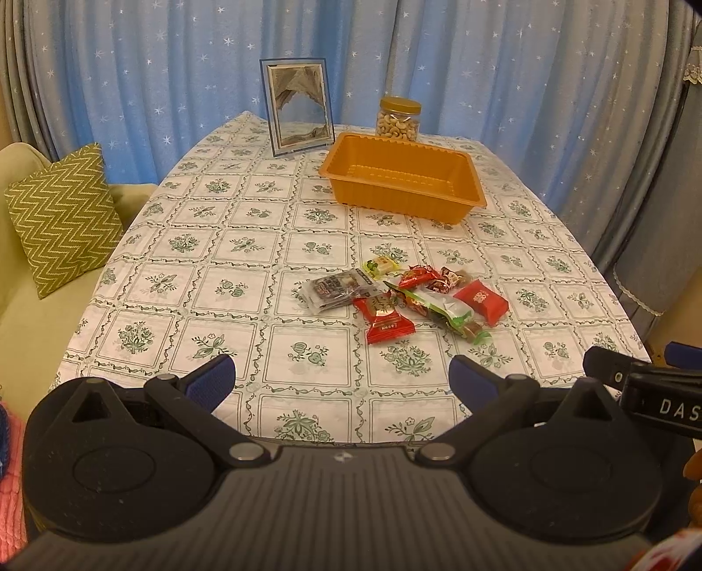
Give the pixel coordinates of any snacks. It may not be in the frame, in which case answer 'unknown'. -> (407, 295)
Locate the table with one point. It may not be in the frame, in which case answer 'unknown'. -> (184, 280)
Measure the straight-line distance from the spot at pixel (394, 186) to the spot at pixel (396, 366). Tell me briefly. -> I get 283 mm.
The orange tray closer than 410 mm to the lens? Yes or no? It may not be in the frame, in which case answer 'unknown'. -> No.
